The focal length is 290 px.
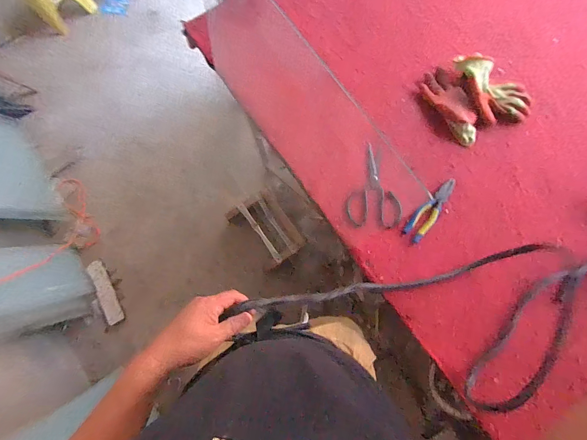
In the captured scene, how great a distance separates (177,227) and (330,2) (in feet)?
4.26

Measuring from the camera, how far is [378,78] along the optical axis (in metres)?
0.83

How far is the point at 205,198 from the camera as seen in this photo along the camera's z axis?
166.3 cm

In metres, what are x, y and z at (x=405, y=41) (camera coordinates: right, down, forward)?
(0.327, -0.523, 0.855)

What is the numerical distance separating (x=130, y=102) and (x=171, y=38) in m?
0.46

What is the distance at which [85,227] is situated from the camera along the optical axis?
163.1cm

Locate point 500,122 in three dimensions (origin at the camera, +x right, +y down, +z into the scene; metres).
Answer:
(0.546, -0.259, 0.772)

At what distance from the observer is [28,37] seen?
1792 millimetres

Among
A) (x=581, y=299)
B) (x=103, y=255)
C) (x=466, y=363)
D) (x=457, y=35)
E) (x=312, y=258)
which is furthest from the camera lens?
(x=103, y=255)

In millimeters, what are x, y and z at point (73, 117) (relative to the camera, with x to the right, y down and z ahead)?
(-1333, -619, 1766)

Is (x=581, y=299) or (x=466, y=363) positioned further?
(x=581, y=299)

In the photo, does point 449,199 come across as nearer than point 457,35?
Yes

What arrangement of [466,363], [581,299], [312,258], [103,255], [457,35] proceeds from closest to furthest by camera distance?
[466,363], [581,299], [457,35], [312,258], [103,255]

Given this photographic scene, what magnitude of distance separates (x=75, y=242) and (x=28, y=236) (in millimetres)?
193

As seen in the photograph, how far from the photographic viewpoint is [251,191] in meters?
1.68

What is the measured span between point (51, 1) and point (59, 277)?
1.61m

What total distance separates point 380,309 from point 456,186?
37.3 cm

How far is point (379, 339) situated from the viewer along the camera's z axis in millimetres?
715

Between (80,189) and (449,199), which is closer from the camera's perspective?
(449,199)

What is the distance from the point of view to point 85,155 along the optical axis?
1728mm

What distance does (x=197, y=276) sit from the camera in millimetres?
1605

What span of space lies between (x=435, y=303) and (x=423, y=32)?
30.52 inches

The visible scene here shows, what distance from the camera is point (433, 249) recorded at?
724 millimetres
